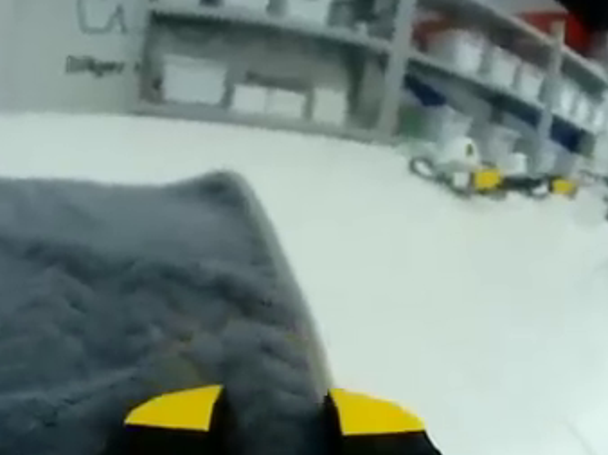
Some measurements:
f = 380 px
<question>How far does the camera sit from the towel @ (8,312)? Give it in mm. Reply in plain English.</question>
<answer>Looking through the camera, the towel @ (8,312) is about 135 millimetres away.</answer>
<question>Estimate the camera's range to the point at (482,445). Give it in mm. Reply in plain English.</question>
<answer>Along the camera's viewing axis, the point at (482,445) is 135 millimetres out.</answer>
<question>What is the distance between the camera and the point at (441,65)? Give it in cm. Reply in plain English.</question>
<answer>The point at (441,65) is at a depth of 222 centimetres.</answer>
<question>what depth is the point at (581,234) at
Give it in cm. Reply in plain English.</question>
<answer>The range from the camera to the point at (581,234) is 53 centimetres.</answer>
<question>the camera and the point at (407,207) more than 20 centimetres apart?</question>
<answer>Yes</answer>
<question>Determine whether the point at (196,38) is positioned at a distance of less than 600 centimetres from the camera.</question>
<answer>Yes</answer>
